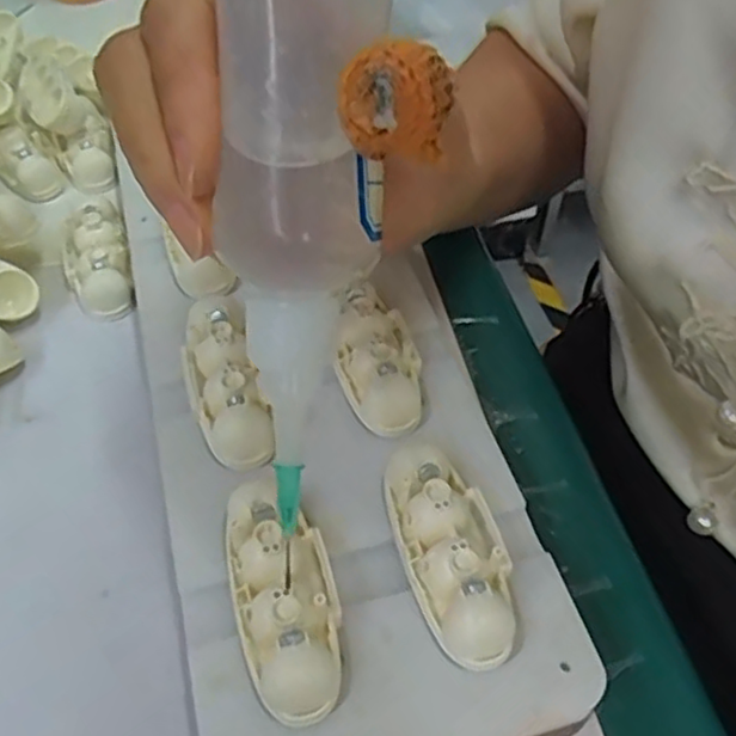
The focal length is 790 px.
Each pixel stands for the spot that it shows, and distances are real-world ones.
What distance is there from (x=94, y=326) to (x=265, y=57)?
0.171m

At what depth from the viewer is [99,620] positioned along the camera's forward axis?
223 millimetres

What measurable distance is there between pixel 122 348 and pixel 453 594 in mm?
158

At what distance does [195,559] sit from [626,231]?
0.572 ft

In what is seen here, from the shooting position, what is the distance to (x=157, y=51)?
0.549 feet

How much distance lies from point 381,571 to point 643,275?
0.130 metres

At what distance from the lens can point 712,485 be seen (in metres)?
0.277

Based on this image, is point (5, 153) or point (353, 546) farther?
point (5, 153)

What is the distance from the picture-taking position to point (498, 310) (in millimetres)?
308

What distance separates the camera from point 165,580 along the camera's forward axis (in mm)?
229

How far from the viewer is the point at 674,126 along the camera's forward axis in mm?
257

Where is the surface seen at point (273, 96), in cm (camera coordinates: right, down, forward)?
(-1.9, -5.3, 15.4)

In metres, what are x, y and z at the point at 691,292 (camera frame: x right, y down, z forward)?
(0.101, -0.024, 0.248)

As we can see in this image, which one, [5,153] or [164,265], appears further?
[5,153]

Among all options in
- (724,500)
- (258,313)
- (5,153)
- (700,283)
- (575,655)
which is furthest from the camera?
(5,153)

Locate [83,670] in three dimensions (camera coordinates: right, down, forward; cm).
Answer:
(-7.7, 8.2, 21.4)

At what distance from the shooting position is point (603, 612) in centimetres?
22.6

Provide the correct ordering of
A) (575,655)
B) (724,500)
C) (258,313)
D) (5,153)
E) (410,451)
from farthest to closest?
(5,153) > (724,500) > (410,451) > (575,655) > (258,313)

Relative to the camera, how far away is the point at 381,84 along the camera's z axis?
5.34 inches

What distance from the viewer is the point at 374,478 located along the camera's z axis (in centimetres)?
23.4

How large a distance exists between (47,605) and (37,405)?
0.075 metres

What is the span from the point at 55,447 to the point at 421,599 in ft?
0.440

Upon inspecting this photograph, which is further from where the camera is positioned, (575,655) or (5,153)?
(5,153)
